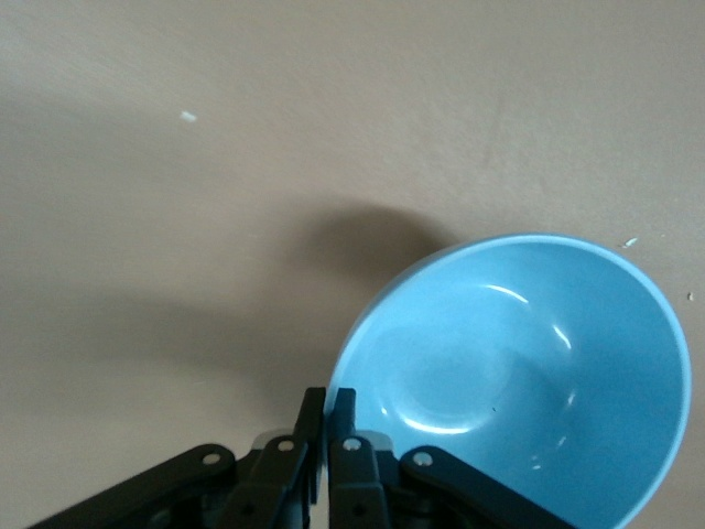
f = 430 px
Give the pixel coordinates of a bowl. Format: JSON
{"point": [518, 374]}

